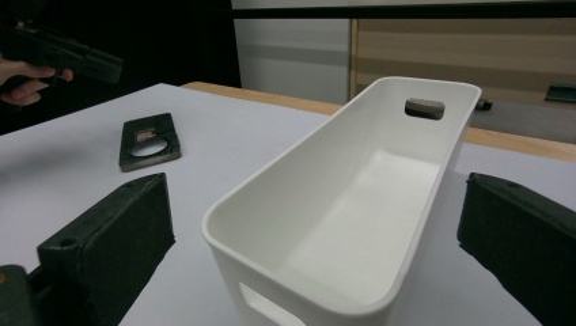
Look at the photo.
how far is it the card at pixel (150,141) to the empty bin at pixel (272,184)
[A] 0.100 m [B] 0.145 m [C] 0.304 m [D] 0.210 m
-> C
What's the straight distance from the point at (472,266) over to the point at (419,209)?
[A] 0.067 m [B] 0.032 m
-> A
Which is at less depth: the empty bin at pixel (272,184) or the card at pixel (150,141)?
[A] the card [B] the empty bin
-> B
For the point at (355,55) and the point at (318,163), which is farther from the camera?
[A] the point at (318,163) [B] the point at (355,55)
-> B
Depth reading at the point at (121,14)?
[A] 0.400 m [B] 0.572 m [C] 0.817 m [D] 1.168 m
-> D
How far off is the point at (472,266) from whoever took this picture?
[A] 0.108 m [B] 0.223 m
-> B
The point at (355,55) is how far from the point at (514,124)?
[A] 1.042 m [B] 0.539 m
-> A
